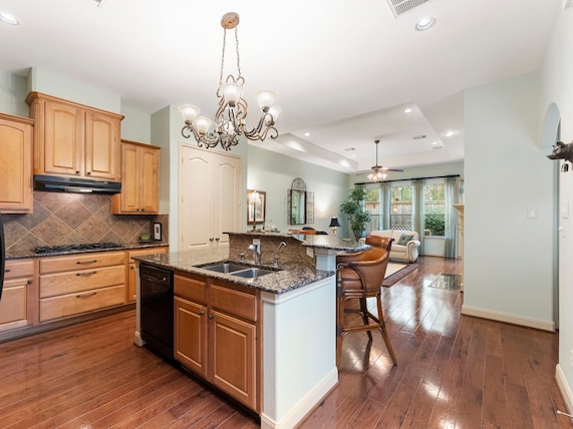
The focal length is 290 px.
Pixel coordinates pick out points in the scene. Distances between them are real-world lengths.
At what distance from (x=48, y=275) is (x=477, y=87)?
5419mm

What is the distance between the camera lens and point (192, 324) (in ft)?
6.95

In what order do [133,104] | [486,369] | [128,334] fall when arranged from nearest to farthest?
[486,369] < [128,334] < [133,104]

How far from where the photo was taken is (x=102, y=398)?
77.2 inches

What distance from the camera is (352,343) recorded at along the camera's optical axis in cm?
288

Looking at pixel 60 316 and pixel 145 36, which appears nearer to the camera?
pixel 145 36

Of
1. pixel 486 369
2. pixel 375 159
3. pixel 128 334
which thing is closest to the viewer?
pixel 486 369

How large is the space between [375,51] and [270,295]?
2.54m

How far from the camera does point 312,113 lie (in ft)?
14.5

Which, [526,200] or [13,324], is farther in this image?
[526,200]

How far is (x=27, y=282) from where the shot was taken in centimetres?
285

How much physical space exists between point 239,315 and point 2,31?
127 inches

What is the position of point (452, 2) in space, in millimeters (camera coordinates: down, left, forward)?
(-1604, -1246, 2211)

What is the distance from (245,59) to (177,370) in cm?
300

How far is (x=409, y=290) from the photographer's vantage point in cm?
480

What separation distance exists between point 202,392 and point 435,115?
4813 mm

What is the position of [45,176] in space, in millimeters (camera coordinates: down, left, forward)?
(-414, 2652, 3059)

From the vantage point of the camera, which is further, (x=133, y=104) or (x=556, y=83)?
(x=133, y=104)

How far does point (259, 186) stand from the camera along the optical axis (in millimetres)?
6805

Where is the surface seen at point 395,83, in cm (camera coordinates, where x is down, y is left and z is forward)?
(-156, -130, 347)

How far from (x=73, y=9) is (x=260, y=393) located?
3.13m

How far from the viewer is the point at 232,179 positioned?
4.88 metres

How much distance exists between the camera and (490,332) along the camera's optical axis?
3177 millimetres
